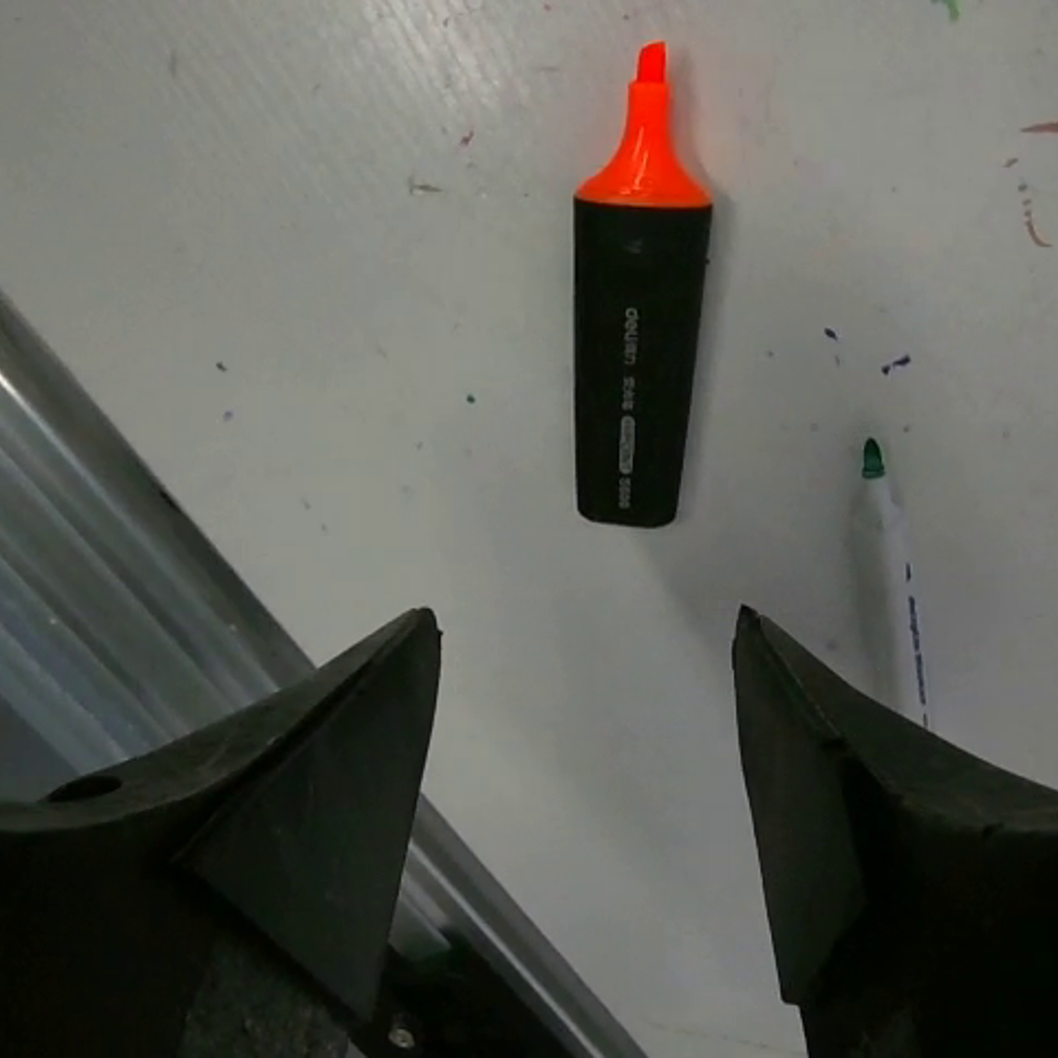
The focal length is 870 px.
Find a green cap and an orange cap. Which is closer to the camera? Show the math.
Green cap: at (871, 468), depth: about 19.5 cm
Orange cap: at (646, 175), depth: about 16.6 cm
Comparison: 16.6 < 19.5
Closer: orange cap
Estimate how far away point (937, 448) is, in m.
0.20
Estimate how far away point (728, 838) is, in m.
0.26
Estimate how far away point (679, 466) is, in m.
0.20
